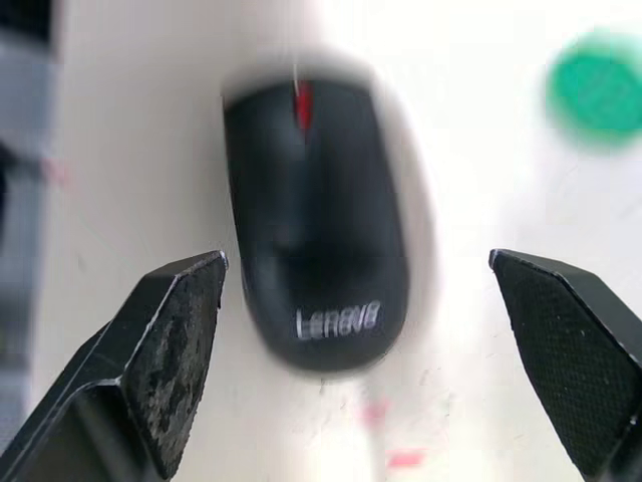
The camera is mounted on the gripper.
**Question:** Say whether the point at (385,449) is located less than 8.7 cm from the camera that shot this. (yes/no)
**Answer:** No

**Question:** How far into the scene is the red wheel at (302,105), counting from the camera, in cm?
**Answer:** ~14.2 cm

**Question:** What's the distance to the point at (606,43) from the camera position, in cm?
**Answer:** ~17.8 cm

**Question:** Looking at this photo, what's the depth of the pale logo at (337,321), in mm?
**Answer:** ~127 mm

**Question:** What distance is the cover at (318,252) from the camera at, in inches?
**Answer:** ~5.1 in

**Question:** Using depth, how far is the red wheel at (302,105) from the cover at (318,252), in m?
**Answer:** ~0.054 m

